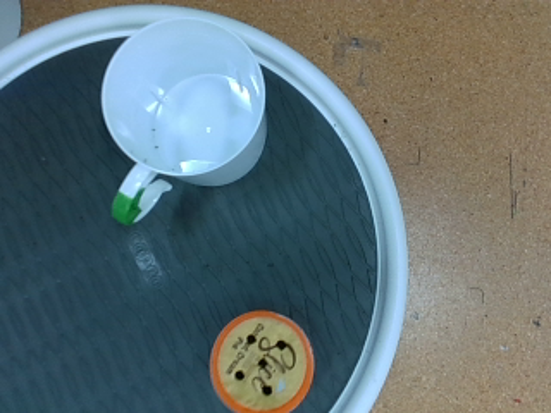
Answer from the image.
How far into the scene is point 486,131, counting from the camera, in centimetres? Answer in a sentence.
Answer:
Point 486,131 lies at roughly 49.5 centimetres from the camera.
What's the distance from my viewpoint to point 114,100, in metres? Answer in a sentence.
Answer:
From the lens, point 114,100 is about 0.244 metres away.
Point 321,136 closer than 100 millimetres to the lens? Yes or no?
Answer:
No.
